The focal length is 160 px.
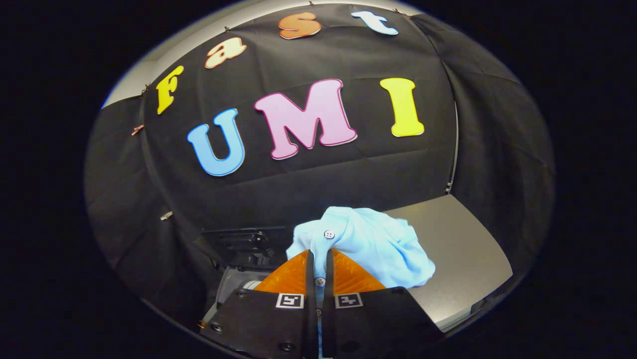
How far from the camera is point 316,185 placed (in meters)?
0.701

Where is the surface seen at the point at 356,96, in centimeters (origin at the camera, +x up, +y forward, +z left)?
(39.4, 53.0, -12.8)

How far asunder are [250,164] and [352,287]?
0.697 m

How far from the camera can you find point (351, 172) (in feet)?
2.208

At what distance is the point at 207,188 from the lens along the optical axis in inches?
28.41

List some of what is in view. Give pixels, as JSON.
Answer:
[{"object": "grey tabletop", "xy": [463, 249]}, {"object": "shirt", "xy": [368, 244]}]

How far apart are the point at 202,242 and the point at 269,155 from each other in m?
0.968

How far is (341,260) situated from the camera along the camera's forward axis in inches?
4.76

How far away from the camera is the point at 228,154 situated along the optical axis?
0.642 metres

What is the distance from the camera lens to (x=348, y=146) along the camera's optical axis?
2.048 feet

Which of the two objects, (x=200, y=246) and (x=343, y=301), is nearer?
(x=343, y=301)

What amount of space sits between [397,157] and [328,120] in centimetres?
33.9

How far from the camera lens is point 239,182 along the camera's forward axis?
27.66 inches

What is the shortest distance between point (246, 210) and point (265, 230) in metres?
0.422

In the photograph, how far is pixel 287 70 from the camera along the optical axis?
47.7 cm

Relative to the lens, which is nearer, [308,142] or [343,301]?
[343,301]

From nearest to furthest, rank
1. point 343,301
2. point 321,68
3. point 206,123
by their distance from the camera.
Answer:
point 343,301 < point 321,68 < point 206,123

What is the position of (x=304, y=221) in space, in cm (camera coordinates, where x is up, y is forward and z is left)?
(-20.2, 79.0, 9.4)
